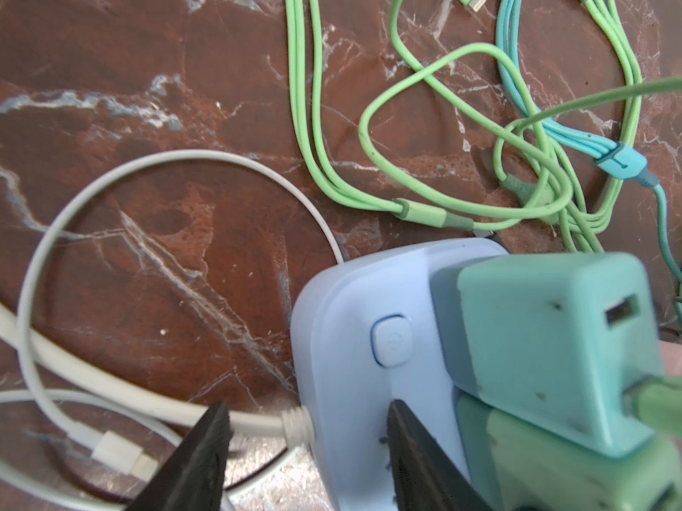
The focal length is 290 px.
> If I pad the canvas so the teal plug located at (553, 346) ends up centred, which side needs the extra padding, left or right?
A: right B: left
A
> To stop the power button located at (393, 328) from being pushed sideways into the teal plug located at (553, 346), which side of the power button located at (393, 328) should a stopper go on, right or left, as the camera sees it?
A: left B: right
B
